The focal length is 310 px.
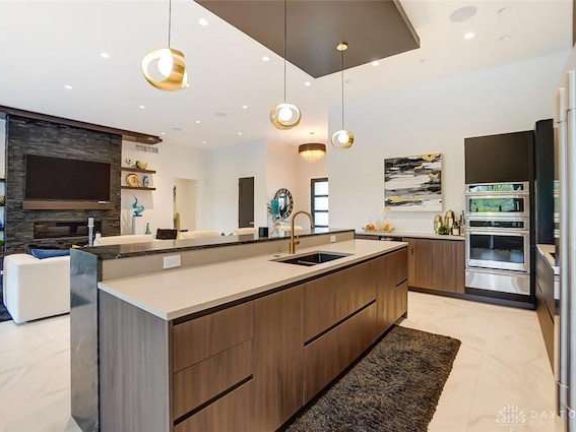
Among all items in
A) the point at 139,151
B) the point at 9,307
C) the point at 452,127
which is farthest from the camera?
the point at 139,151

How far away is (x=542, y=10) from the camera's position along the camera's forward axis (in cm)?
323

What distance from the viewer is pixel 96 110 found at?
20.0 ft

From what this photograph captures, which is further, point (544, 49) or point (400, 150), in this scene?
point (400, 150)

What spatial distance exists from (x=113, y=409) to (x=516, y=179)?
15.6 ft

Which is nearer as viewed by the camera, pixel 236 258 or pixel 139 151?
pixel 236 258

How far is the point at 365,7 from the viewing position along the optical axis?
2866mm

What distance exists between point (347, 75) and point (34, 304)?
521 centimetres

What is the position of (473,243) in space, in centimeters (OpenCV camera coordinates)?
(259, 38, 430)

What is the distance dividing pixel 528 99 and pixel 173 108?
19.5 ft

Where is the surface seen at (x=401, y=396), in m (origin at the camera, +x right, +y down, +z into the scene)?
(0.80, 1.28, 2.18)

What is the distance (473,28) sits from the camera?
3545mm

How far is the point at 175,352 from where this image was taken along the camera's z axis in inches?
48.5

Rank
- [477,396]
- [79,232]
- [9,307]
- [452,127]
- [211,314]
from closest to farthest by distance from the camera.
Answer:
[211,314], [477,396], [9,307], [452,127], [79,232]

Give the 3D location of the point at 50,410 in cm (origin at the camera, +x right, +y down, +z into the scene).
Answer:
(-164, 133, 208)

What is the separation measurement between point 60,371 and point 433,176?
533 centimetres

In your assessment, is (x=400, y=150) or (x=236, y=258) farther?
(x=400, y=150)

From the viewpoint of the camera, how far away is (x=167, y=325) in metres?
1.21

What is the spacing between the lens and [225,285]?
1.65m

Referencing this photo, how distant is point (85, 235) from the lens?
7.15 metres

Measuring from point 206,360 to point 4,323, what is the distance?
12.5ft

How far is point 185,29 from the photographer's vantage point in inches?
135

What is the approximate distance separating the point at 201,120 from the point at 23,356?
542 cm
